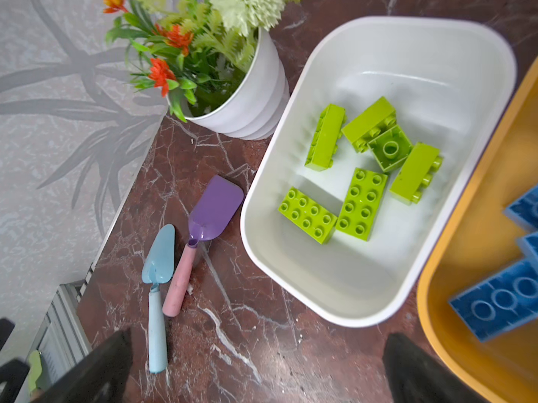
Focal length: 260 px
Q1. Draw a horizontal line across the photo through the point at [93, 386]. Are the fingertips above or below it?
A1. above

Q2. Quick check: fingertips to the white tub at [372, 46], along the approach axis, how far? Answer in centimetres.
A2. about 22.9 cm

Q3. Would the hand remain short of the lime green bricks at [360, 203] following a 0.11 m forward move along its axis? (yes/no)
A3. yes

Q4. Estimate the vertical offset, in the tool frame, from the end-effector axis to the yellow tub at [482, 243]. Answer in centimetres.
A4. down 4.2 cm

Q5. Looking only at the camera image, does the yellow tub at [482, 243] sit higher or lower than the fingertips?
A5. higher

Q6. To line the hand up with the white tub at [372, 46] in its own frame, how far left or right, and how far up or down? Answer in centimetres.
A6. right 12.2 cm, up 9.8 cm

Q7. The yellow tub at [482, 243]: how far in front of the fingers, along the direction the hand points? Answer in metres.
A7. about 0.112 m

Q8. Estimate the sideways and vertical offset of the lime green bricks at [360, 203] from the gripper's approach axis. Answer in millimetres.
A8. right 109 mm, down 34 mm

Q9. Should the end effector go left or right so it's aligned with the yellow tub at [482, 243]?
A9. right

